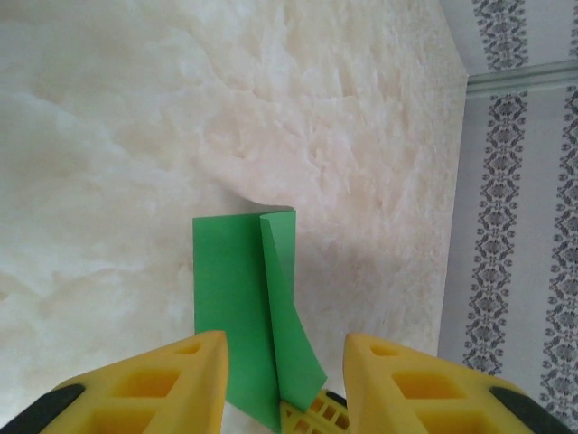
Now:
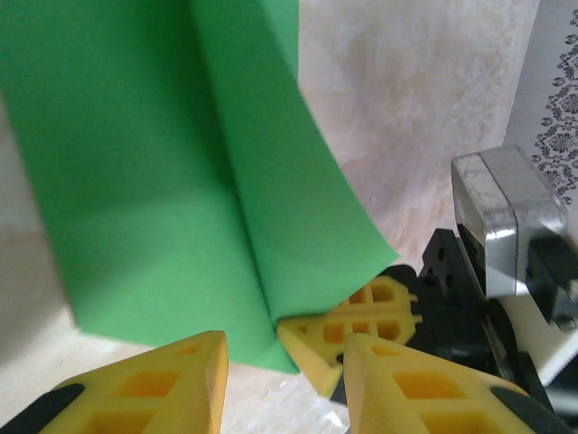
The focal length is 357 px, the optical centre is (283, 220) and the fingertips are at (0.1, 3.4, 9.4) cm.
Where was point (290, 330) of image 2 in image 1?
[284, 409]
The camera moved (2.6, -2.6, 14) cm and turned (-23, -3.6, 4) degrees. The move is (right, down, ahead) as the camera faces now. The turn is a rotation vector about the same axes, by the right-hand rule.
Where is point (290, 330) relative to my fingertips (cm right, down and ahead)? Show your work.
Match in image 1: (284, 409)
Lens distortion: small
Corrected for the turn = (284, 409) rotated by (23, 3.6, -4) degrees = (312, 250)
Parallax in y = 250 - 330 = -80 px
Pixels from centre = 250 - 220 = 30 px
Depth = (focal length * move down - pixels from centre * move ahead) / parallax = (357 * (-2.6) - 30 * 14) / (-80) = (-928.2 - 420) / (-80) = -1348.2 / (-80) = 16.9 cm
Right of the camera = (x - centre x) * depth / focal length = (290 - 283) * 16.9 / 357 = 0.3 cm
Down from the camera = (y - centre y) * depth / focal length = (330 - 220) * 16.9 / 357 = 5.2 cm
From the fingertips = (right, down, depth) - fingertips = (0.3, 5.2, 16.9) - (0.1, 3.4, 9.4) = (0.2, 1.8, 7.5) cm
Between the fingers? no
